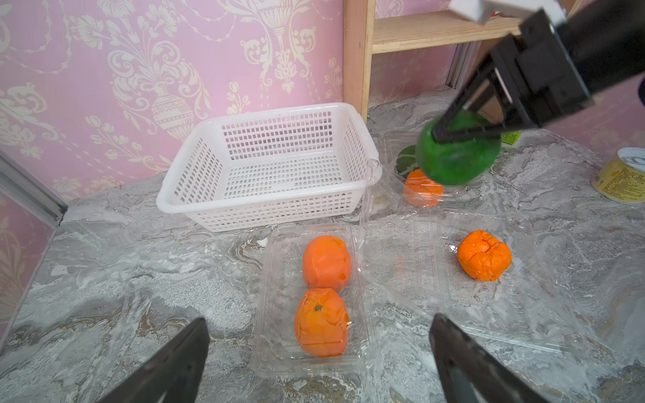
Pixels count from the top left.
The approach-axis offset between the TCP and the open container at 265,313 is 6.2in.
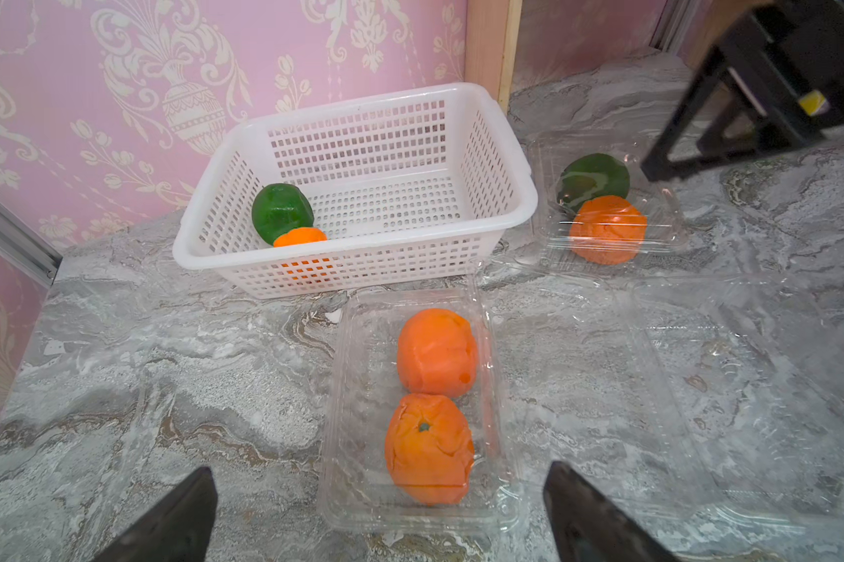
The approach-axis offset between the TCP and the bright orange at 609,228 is 10.2in.
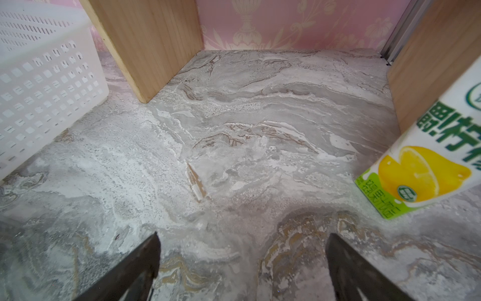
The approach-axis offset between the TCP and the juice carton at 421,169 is 1.6in.
